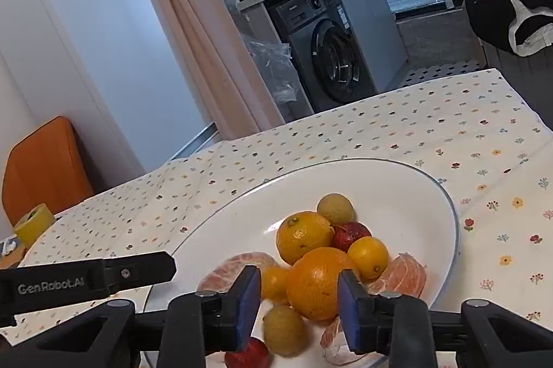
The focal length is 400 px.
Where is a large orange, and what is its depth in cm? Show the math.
Location: (316, 283)
Endpoints: (301, 314), (335, 249)
Span in pixels = √((335 - 301)² + (314 - 249)²) = 73 px
True span ≈ 4.1 cm
Depth = focal length · true span / span in pixels = 400 · 4.1 / 73 = 22.5 cm
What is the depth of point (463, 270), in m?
0.215
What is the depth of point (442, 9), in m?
2.402
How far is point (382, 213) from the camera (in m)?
0.269
